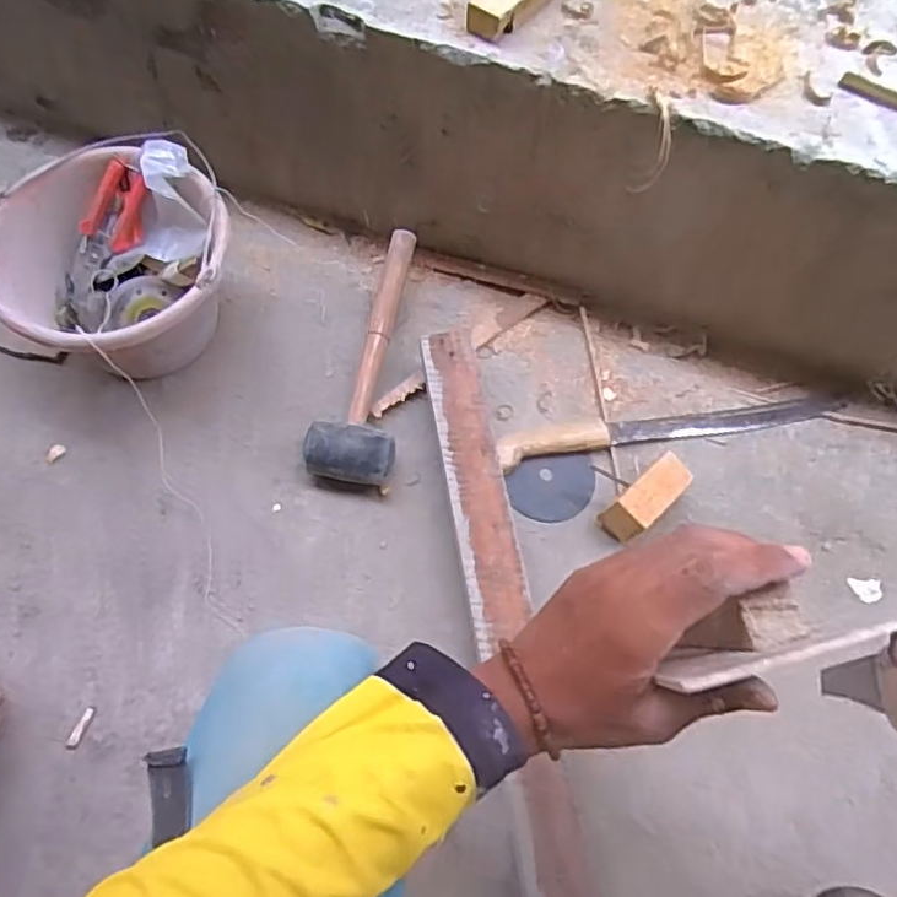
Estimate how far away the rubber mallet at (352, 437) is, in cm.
80.3
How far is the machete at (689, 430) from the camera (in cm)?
78.6
